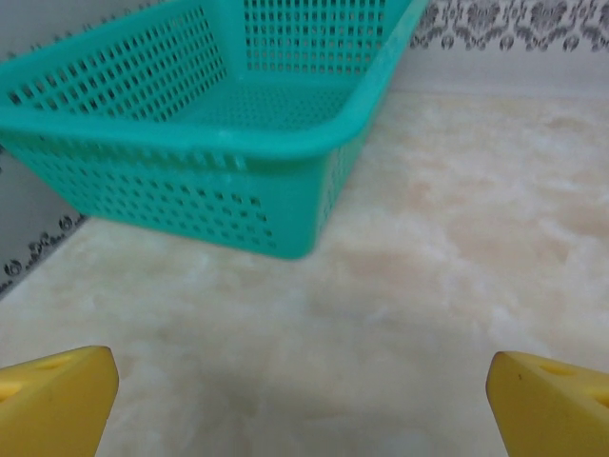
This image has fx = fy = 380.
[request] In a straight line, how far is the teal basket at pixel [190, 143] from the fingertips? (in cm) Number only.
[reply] 9.9
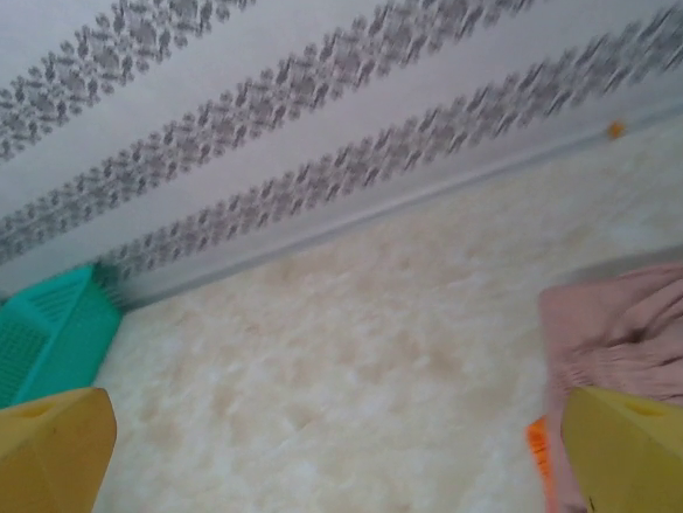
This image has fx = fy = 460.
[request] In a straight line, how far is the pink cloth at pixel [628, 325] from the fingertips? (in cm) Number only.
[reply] 30.4
